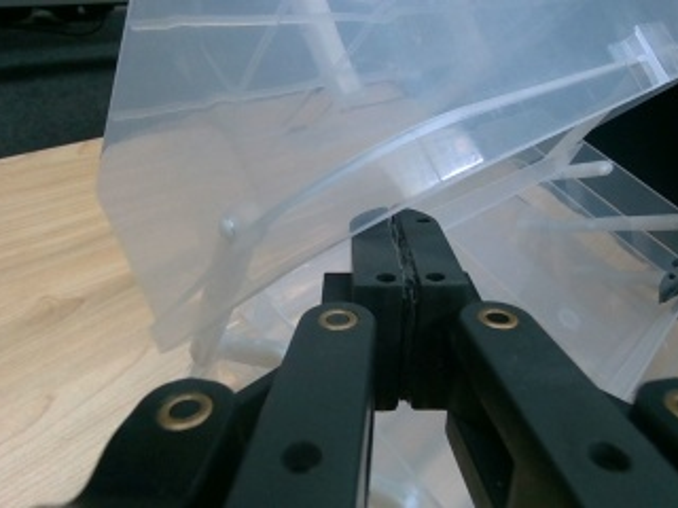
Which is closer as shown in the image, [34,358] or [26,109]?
[34,358]

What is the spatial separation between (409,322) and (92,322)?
0.32 metres

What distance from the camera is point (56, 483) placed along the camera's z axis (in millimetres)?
268

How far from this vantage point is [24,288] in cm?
34.4

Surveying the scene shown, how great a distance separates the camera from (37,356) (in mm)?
313

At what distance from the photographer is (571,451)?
0.158ft

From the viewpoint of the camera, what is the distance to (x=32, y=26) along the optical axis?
1.77m

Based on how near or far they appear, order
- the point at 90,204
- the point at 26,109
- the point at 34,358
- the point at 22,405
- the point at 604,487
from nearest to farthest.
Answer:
1. the point at 604,487
2. the point at 22,405
3. the point at 34,358
4. the point at 90,204
5. the point at 26,109

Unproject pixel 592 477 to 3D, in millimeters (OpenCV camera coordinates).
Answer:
(26, 23, 45)

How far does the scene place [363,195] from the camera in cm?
9.7

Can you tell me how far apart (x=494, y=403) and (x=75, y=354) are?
0.33 meters

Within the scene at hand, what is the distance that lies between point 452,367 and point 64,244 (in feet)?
1.26

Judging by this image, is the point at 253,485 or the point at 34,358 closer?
the point at 253,485

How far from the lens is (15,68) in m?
1.58

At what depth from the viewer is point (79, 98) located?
5.118ft

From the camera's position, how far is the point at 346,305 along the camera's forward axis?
81 mm

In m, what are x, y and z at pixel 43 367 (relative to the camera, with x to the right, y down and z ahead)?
(-0.195, 0.075, 0.310)

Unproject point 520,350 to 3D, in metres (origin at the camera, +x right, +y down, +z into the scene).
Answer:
(0.027, 0.014, 0.067)

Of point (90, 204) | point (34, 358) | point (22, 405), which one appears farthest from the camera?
point (90, 204)

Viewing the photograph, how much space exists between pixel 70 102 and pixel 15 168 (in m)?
1.33

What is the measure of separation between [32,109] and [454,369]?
5.802ft

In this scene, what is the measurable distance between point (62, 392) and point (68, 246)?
12.7 cm

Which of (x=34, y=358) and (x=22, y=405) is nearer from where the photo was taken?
(x=22, y=405)
